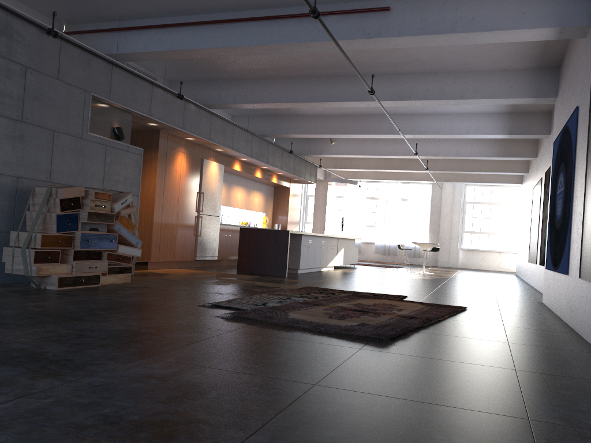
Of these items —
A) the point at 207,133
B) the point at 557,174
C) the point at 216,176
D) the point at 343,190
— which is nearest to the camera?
the point at 557,174

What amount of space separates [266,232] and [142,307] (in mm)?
5660

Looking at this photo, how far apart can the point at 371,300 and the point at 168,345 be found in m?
3.89

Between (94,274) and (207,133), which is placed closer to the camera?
(94,274)

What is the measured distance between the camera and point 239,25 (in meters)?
7.25

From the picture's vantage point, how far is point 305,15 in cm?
685

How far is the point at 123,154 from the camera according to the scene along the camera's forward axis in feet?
27.0

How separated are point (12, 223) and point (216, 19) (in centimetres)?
390

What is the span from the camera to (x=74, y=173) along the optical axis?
7263 millimetres

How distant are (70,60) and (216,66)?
10.2 feet

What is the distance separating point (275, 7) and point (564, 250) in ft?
16.6

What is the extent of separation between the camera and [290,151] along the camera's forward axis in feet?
48.5

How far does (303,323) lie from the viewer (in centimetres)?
474

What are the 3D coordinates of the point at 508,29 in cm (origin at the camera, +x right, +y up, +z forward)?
(229, 244, 612)

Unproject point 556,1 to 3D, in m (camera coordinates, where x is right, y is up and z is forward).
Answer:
(2.79, 2.70, 5.97)

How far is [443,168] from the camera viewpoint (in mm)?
17618

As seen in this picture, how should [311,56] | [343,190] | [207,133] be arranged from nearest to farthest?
[311,56] < [207,133] < [343,190]

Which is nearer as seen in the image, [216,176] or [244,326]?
[244,326]

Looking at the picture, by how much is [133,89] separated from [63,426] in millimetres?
7322

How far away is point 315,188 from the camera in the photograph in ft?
72.0

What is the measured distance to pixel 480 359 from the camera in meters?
3.81

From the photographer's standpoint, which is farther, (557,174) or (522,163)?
(522,163)

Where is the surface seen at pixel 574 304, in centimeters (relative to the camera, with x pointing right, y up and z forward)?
(291, -81, 578)
